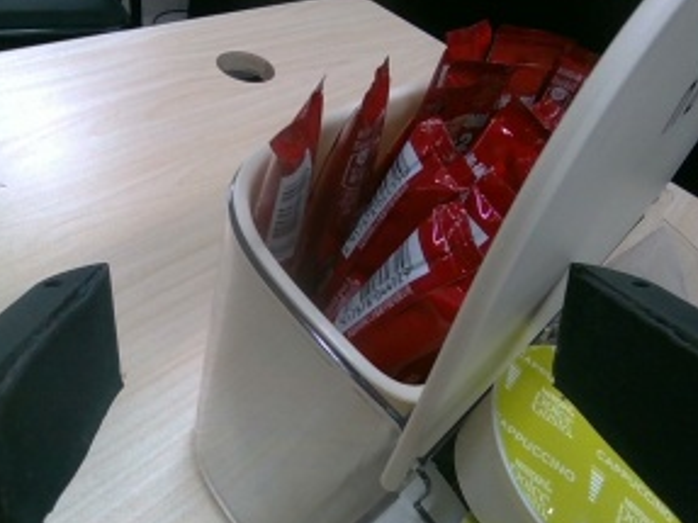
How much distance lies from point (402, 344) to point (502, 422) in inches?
1.19

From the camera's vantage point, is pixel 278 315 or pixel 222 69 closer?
pixel 278 315

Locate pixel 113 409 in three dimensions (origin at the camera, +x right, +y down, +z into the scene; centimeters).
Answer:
(-9.8, 6.2, 21.0)

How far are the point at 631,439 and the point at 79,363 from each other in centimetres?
8.0

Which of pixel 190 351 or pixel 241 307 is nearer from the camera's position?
pixel 241 307

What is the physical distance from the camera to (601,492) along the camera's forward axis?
0.409 feet

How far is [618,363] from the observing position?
80 mm

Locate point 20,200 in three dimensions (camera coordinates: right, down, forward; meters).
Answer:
(-0.177, -0.033, 0.264)

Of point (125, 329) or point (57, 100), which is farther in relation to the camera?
point (57, 100)

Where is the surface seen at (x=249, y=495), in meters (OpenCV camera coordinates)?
(-0.033, 0.076, 0.170)

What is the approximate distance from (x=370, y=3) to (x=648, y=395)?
1.982ft

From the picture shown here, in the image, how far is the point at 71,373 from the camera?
0.237 feet

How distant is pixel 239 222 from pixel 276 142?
0.073 feet

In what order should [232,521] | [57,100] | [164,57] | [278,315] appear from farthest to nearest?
[164,57] → [57,100] → [232,521] → [278,315]

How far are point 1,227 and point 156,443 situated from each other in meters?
0.142

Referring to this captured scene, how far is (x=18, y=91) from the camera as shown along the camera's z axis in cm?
32.1

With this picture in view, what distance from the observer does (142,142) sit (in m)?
0.325

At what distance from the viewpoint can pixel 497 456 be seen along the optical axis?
0.396 ft

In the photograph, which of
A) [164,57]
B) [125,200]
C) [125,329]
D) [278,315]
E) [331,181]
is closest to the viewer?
[278,315]

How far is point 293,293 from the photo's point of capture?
0.346ft

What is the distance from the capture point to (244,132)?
0.365m

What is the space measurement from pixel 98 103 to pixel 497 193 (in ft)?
1.006

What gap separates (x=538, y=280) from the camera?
8.0 centimetres
